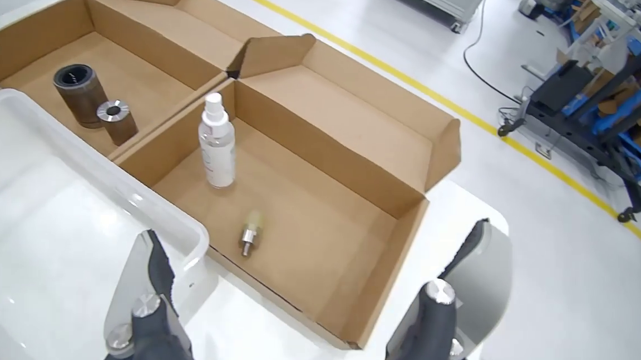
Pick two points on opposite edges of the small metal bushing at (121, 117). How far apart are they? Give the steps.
Actual size ≈ 3.8 cm
Opposite edges: (105, 128), (130, 112)
Size in pixels = √((130 − 105)² + (128 − 112)²) = 30 px
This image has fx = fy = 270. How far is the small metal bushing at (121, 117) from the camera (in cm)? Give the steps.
Distance = focal length × actual size / size in pixels = 270 × 3.8 / 30 = 34.2 cm
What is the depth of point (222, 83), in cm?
37.5
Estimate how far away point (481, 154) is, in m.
1.463
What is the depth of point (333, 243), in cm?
36.5
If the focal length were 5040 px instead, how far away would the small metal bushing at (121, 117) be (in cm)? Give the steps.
Distance = focal length × actual size / size in pixels = 5040 × 3.8 / 30 = 638.4 cm
